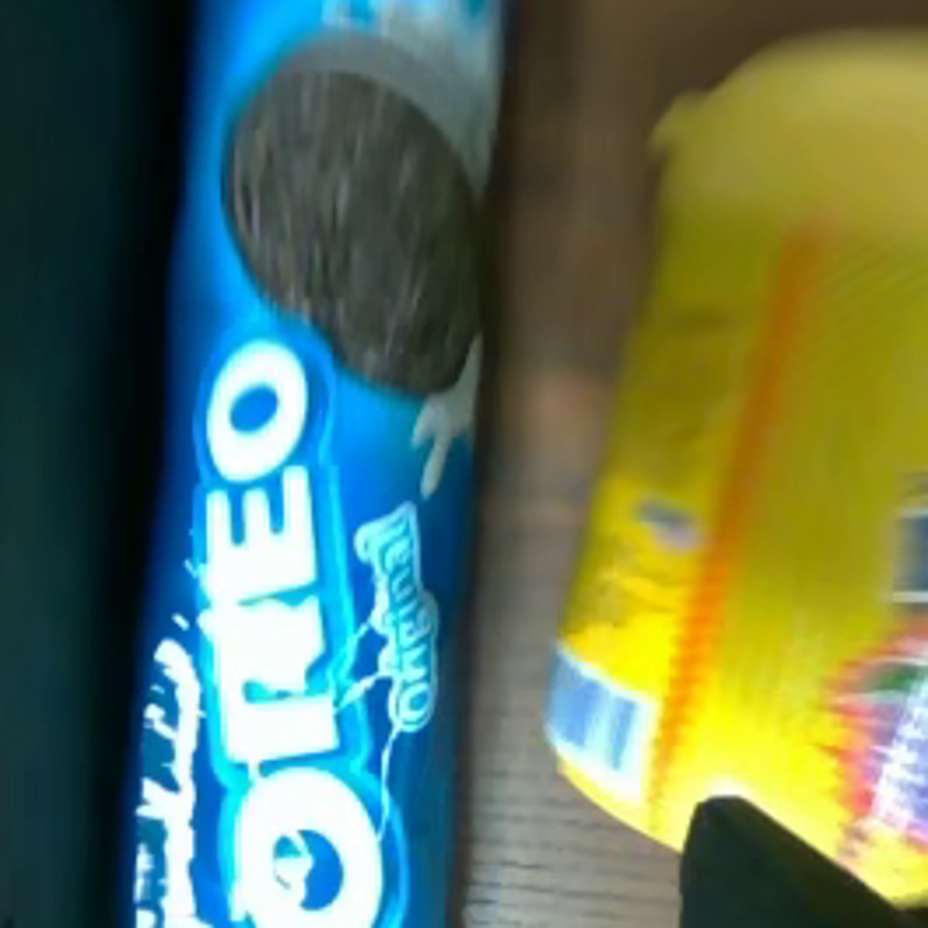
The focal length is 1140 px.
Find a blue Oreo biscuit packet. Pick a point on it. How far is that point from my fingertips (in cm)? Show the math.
Where the fingertips would meet: pixel (319, 892), depth ≈ 9.5 cm
Blue Oreo biscuit packet: pixel (313, 520), depth ≈ 15.1 cm
Forward = object depth - fingertip depth = 15.1 - 9.5 = 5.6 cm
Right of the fingertips ≈ -0.1 cm
Down from the fingertips ≈ -2.9 cm
Total distance = sqrt(forward^2 + right^2 + down^2) = sqrt(5.6^2 + (-0.1)^2 + (-2.9)^2) = 6.3 cm
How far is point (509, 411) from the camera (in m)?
0.183
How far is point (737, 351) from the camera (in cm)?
12.6
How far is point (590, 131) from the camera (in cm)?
17.6
